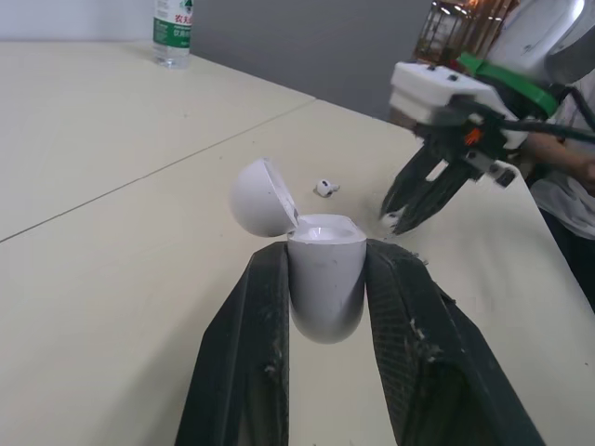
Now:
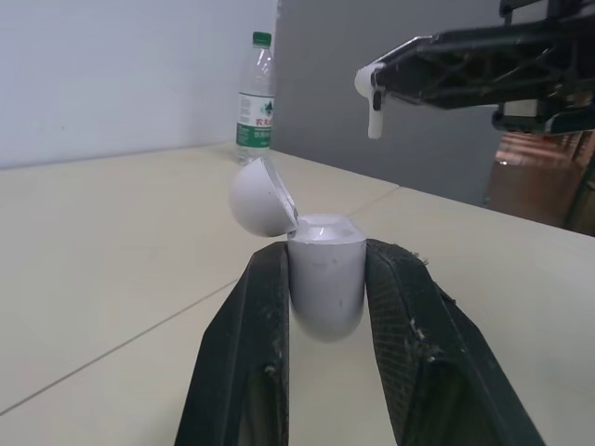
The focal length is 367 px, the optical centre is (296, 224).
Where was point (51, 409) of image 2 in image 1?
[21, 248]
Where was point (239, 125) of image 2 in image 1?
[156, 20]
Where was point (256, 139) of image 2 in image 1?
[175, 38]
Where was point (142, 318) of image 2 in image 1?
[87, 188]
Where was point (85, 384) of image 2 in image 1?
[47, 233]
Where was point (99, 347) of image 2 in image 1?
[51, 208]
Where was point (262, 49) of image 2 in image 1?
out of view
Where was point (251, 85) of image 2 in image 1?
out of view
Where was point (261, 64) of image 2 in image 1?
out of view
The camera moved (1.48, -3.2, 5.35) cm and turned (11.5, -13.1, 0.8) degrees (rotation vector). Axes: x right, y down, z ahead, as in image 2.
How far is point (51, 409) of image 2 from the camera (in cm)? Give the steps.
In image 1: (21, 248)
Lens distortion: small
With the camera's turn undone = (21, 248) rotated by (-11.5, 13.1, -0.8) degrees = (129, 319)
Shift in y = 319 - 409 = -90 px
Pixels from centre = 319 - 224 = 95 px
Depth = (focal length * move down - pixels from centre * move ahead) / shift = (367 * (-3.2) - 95 * 5.35) / (-90) = (-1174.4 - 508.25) / (-90) = -1682.65 / (-90) = 18.7 cm
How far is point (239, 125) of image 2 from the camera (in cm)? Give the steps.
In image 1: (156, 20)
Lens distortion: small
With the camera's turn undone = (156, 20) rotated by (-11.5, 13.1, -0.8) degrees = (251, 117)
Shift in x = 251 - 239 = 12 px
Pixels from centre = 251 - 296 = -45 px
Depth = (focal length * move right - pixels from centre * move ahead) / shift = (367 * 1.48 - (-45) * 5.35) / 12 = (543.16 - (-240.75)) / 12 = 783.91 / 12 = 65.3 cm
